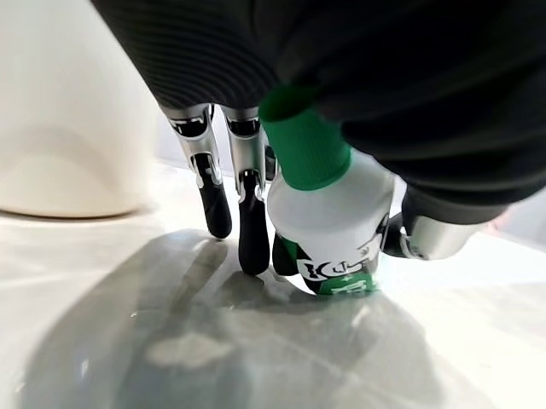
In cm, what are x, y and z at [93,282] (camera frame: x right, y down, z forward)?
(-10.2, 3.3, 14.7)

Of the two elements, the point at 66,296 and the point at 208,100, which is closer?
the point at 208,100

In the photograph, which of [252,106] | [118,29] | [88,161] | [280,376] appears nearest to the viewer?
[118,29]

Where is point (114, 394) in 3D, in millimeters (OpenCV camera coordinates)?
(-62, 66, 101)

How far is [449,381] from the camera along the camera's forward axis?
12.3 cm

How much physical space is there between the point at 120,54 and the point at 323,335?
21.1 cm

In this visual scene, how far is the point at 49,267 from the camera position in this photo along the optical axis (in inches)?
5.76

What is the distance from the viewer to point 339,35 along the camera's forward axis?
0.157 ft

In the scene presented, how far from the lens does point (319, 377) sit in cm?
12.1

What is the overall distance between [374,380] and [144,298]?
0.125 meters

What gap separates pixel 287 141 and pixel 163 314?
11.5 cm

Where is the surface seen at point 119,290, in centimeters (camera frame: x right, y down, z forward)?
(-9.0, 3.8, 15.1)

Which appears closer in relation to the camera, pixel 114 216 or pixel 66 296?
pixel 66 296

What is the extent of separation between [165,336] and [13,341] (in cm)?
5.5

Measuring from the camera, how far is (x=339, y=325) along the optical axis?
143 mm

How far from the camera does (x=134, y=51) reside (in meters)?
0.071

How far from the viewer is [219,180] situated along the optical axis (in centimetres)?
16.2

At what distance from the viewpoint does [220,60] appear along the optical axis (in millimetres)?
68

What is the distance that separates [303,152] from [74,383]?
0.367 ft

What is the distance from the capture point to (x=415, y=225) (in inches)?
4.14

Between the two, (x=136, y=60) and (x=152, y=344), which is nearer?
(x=136, y=60)

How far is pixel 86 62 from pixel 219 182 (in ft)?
0.366

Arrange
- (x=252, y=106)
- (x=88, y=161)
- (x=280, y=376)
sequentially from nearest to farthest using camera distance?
(x=252, y=106)
(x=280, y=376)
(x=88, y=161)
